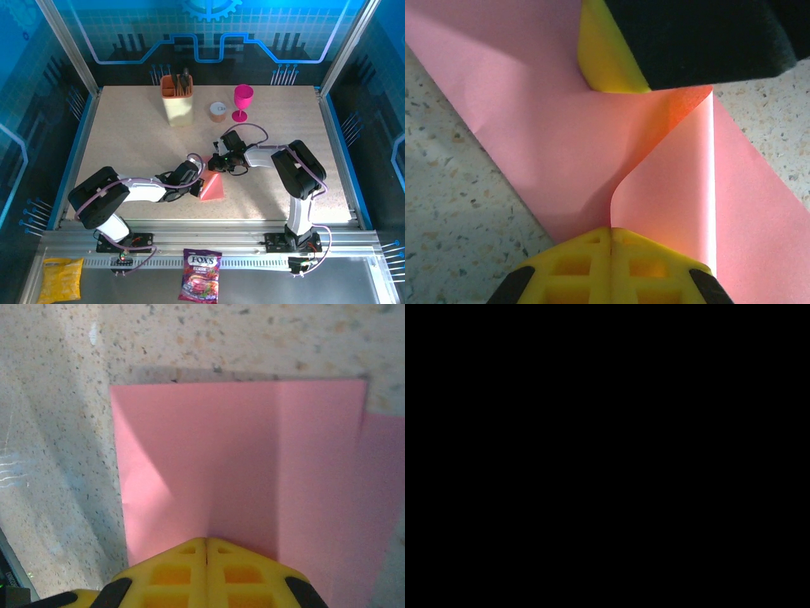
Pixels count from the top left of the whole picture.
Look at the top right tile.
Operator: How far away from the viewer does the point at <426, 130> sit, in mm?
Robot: 88 mm.
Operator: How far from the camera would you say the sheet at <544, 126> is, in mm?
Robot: 99 mm.
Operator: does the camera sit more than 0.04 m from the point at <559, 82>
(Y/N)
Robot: Y.
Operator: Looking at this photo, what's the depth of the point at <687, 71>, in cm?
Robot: 6.6 cm.
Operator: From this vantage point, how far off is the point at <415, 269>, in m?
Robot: 0.080 m.
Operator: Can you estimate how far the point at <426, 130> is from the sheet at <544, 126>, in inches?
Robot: 1.6 in.
